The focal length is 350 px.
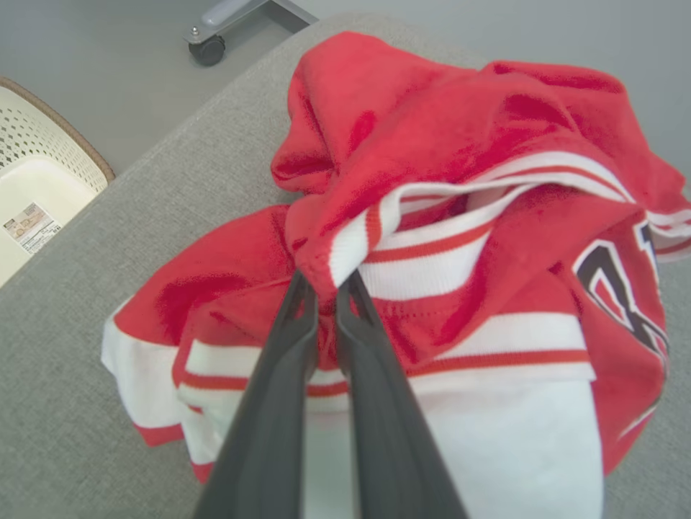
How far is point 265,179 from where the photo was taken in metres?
0.20

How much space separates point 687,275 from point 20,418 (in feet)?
1.21

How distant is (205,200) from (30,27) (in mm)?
906

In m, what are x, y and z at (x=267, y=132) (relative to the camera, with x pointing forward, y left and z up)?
(0.213, 0.048, 0.078)

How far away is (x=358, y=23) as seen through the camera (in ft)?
0.91

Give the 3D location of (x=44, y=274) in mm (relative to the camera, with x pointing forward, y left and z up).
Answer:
(179, 159, -8)

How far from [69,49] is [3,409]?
83.7cm

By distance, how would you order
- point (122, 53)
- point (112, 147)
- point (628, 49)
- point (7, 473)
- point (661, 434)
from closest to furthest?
point (7, 473) < point (661, 434) < point (628, 49) < point (112, 147) < point (122, 53)

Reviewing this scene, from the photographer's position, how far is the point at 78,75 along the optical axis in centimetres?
66.0

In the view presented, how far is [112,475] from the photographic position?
148 millimetres

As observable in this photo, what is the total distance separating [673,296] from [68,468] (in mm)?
327

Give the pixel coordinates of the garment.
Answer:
[489, 215]

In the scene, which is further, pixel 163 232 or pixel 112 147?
pixel 112 147

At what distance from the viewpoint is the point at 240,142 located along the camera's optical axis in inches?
8.30

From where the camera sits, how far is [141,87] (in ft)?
2.18

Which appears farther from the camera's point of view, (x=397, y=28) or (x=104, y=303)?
(x=397, y=28)

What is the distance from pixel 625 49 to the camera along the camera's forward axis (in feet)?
1.42

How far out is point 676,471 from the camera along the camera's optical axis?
6.76 inches
